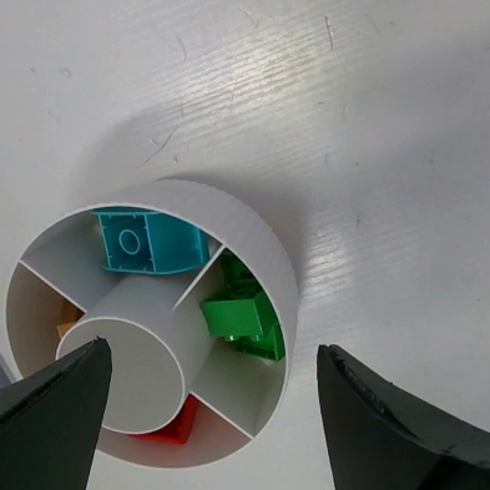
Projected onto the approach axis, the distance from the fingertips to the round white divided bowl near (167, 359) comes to 3.1 cm.
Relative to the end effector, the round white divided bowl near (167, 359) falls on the left.
